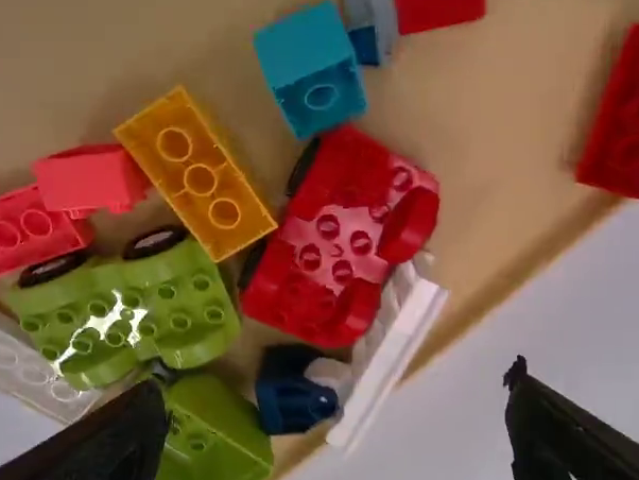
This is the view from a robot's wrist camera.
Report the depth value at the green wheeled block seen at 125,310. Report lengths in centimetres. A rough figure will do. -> 19
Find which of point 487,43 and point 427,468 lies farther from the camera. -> point 427,468
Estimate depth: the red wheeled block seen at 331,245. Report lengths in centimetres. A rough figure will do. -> 18
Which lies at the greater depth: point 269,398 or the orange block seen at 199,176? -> point 269,398
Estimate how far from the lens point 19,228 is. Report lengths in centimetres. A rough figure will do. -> 18
